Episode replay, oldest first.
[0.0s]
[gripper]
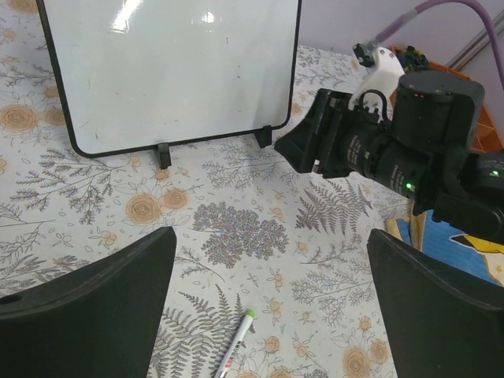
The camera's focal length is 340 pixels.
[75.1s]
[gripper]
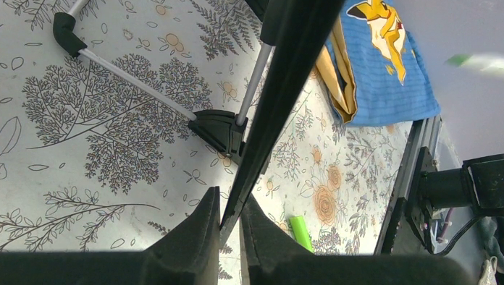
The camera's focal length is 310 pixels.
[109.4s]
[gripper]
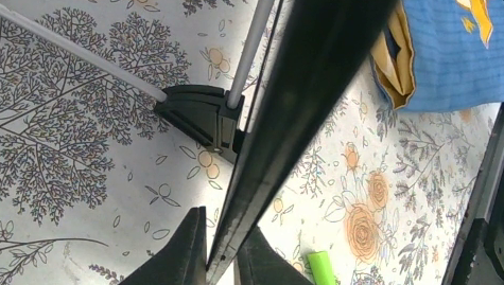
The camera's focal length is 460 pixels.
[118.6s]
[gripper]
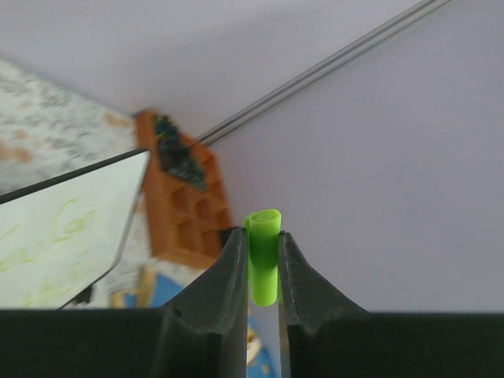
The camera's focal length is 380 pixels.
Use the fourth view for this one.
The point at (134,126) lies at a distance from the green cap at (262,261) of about 81.3 cm.
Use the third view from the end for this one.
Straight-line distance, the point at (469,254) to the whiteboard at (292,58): 80.4 cm.
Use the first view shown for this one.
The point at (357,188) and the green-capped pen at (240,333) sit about 31.0 cm from each other.
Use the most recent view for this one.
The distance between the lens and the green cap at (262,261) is 13.6 cm.
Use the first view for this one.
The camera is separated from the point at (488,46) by 77.6 cm.
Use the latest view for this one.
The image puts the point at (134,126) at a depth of 88.2 cm.
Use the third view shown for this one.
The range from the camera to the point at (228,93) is 23.2 cm.
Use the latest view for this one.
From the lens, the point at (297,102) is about 98.1 cm away.
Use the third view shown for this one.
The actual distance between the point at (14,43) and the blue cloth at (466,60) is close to 47.4 cm.
